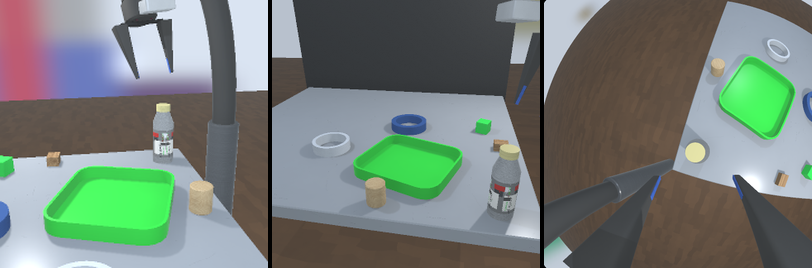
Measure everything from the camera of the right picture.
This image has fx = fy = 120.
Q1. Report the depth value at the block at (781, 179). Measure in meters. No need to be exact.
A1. 0.22 m.

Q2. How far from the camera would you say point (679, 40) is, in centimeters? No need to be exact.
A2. Looks like 109 cm.

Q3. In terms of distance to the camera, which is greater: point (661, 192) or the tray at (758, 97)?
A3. Farther: point (661, 192)

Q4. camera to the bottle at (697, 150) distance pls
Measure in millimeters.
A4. Around 181 mm.

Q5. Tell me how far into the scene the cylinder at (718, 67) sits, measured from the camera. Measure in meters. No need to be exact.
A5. 0.27 m from the camera.

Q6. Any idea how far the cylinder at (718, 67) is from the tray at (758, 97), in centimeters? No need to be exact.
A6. I'd say 14 cm.

